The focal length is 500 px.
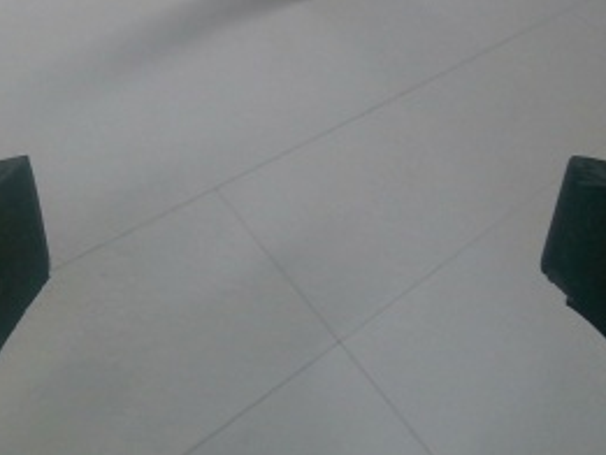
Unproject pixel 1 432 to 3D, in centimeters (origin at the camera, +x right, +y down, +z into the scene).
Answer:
(-10.5, 7.2, 16.7)

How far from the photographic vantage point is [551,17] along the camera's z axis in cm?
37.1

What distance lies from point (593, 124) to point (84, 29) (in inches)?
12.17

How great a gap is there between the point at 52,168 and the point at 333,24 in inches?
7.82

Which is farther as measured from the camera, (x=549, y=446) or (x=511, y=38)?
(x=511, y=38)

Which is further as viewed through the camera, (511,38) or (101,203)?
(511,38)

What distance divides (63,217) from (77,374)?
0.241ft

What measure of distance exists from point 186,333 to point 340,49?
0.203 m

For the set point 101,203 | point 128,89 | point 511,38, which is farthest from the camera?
point 511,38

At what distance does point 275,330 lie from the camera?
20.7 centimetres

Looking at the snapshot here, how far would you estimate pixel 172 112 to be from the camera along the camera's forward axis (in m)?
0.264

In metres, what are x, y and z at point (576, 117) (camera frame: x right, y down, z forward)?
(0.164, -0.066, 0.314)

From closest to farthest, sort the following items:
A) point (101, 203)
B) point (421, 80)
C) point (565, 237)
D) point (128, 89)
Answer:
point (565, 237) → point (101, 203) → point (128, 89) → point (421, 80)

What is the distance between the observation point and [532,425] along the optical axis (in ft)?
0.673

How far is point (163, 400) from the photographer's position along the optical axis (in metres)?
0.183

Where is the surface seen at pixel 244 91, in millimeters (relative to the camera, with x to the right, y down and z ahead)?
(-33, -77, 281)

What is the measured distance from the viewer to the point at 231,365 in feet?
0.641

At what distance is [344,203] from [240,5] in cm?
16.3

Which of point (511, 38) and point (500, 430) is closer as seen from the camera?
point (500, 430)

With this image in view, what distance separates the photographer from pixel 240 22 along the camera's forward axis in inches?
12.33

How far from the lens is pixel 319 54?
1.013ft

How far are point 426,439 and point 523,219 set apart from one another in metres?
0.127

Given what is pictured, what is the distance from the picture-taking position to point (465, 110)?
301mm
